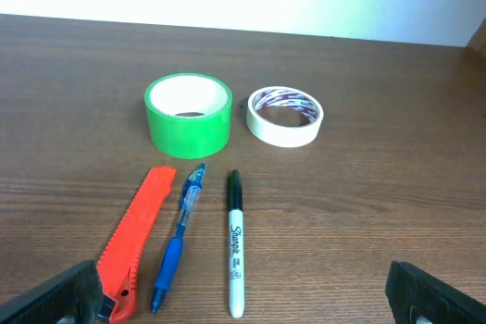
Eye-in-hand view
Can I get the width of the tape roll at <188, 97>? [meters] 0.082
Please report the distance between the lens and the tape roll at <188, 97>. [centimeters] 35.8
